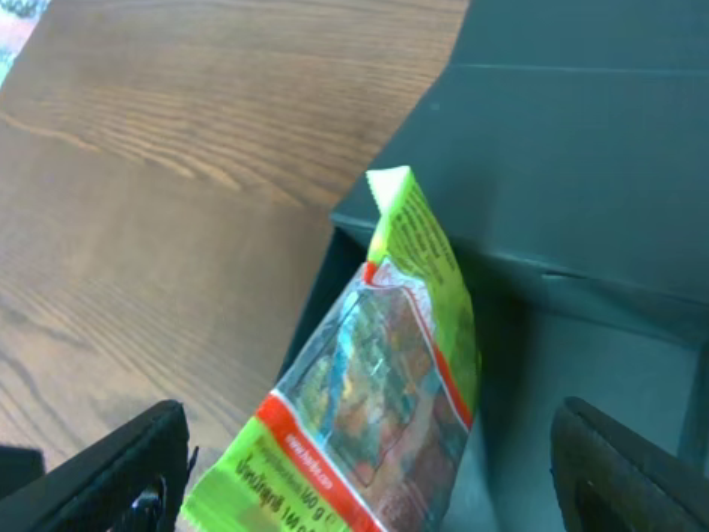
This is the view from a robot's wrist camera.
depth from camera for the slim red-and-green packet
Measure in centimeters. Number only. 16.1
What lateral and vertical jog brings the TCP onto the line toward the slim red-and-green packet in centimeters? left by 0.8 and down by 5.7
